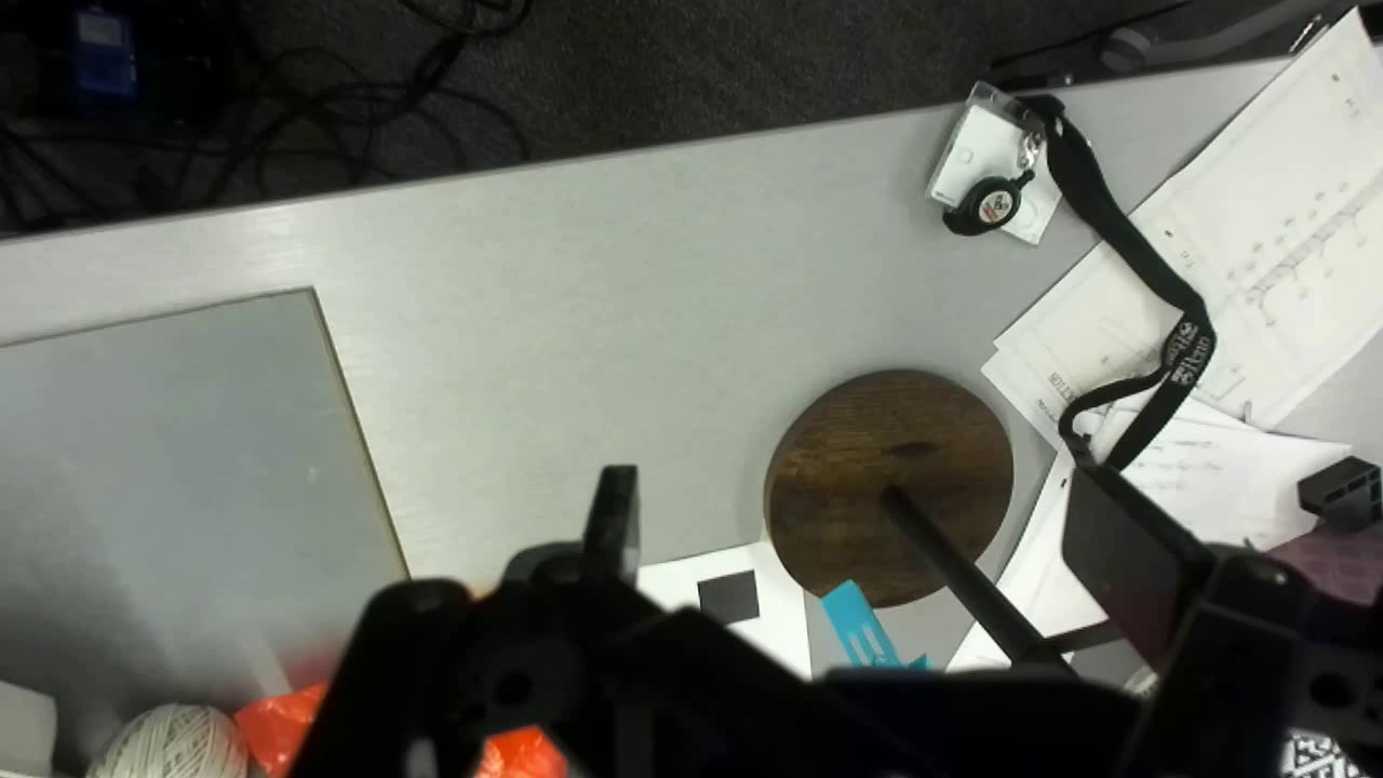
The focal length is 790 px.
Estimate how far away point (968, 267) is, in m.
0.482
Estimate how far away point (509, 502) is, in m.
0.490
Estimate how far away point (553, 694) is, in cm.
11.6
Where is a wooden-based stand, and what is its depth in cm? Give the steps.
Location: (864, 464)
Opposite edges: (786, 570), (987, 404)
Apparent size = √((987 - 786)² + (570 - 404)²) = 261 px
Real size ≈ 16.7 cm
Depth = focal length · real size / apparent size = 790 · 16.7 / 261 = 50.5 cm
